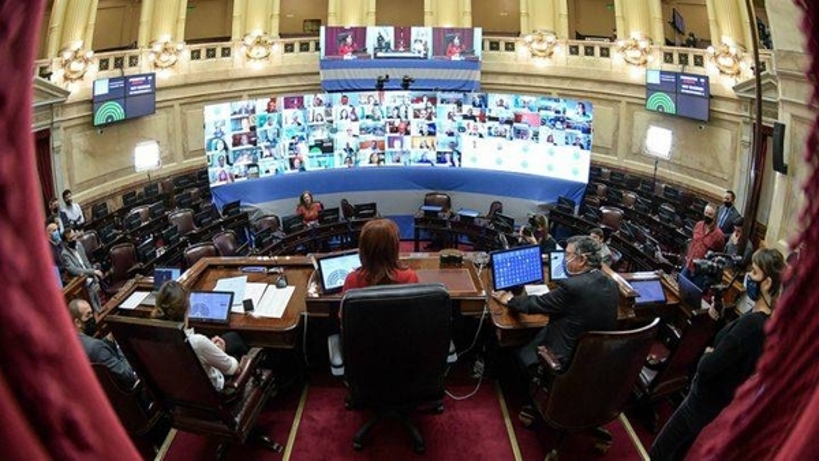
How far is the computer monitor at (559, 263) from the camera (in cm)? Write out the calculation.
Endpoints: (557, 250), (559, 280)
Real span ≈ 23.4 cm
Span in pixels = √((559 − 557)² + (280 − 250)²) = 30 px
Focal length ≈ 570 px
Distance from the camera = focal length × real span ÷ span in pixels = 570 × 23.4 ÷ 30 = 444.6 cm
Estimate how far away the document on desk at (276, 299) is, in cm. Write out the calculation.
Endpoints: (251, 314), (295, 287)
Real span ≈ 36.1 cm
Span in pixels = √((295 − 251)² + (314 − 287)²) = 52 px
Distance from the camera = focal length × real span ÷ span in pixels = 570 × 36.1 ÷ 52 = 395.7 cm
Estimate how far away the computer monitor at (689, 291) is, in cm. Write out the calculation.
Endpoints: (685, 277), (692, 310)
Real span ≈ 23.8 cm
Span in pixels = √((692 − 685)² + (310 − 277)²) = 34 px
Distance from the camera = focal length × real span ÷ span in pixels = 570 × 23.8 ÷ 34 = 399.0 cm
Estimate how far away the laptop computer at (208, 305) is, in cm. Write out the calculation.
Endpoints: (188, 306), (231, 306)
Real span ≈ 28.4 cm
Span in pixels = 231 − 188 = 43 px
Distance from the camera = focal length × real span ÷ span in pixels = 570 × 28.4 ÷ 43 = 376.5 cm
